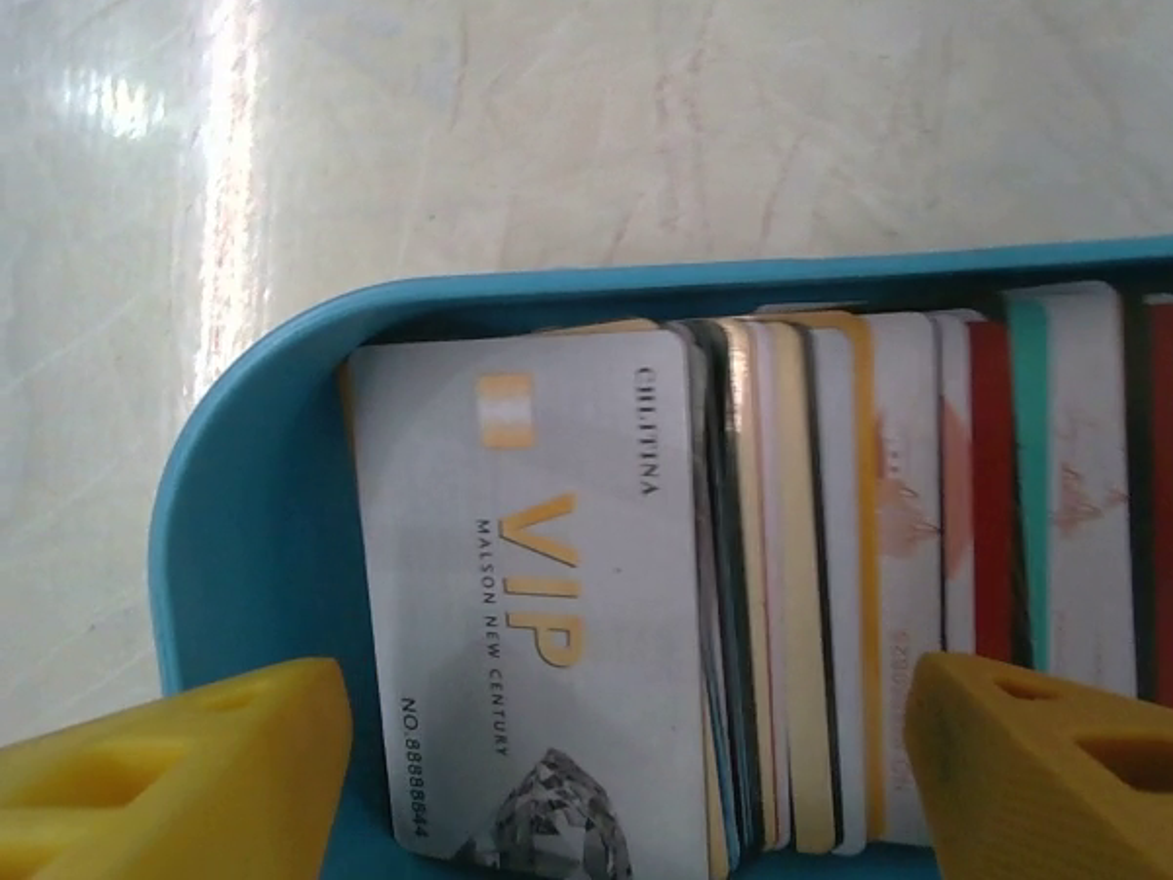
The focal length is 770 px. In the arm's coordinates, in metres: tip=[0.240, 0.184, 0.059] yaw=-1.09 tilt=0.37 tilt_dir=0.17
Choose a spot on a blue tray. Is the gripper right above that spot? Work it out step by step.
Blue tray: pixel (254, 549)
Going straight down, the gripper lands at: (609, 634)
Gap right in the image ≈ -0.051 m
Gap up in the image ≈ 0.014 m
Image right, in the arm's axes = (cos(yaw), sin(yaw)) = (cos(-1.09), sin(-1.09)) = (0.462, -0.887)
Image up, in the arm's axes = (-sin(yaw), cos(yaw)) = (0.887, 0.462)
Move = gap right · image right + gap up · image up = -0.051 · (0.462, -0.887) + 0.014 · (0.887, 0.462) = (-0.011, 0.052) m
New position = tip + move = (0.240, 0.184) + (-0.011, 0.052) = (0.229, 0.236) m
Length of the move = √((-0.011)² + 0.052²) = 0.053 m
Lined up (within 0.02 m)? 0.053 ≥ 0.02, so no
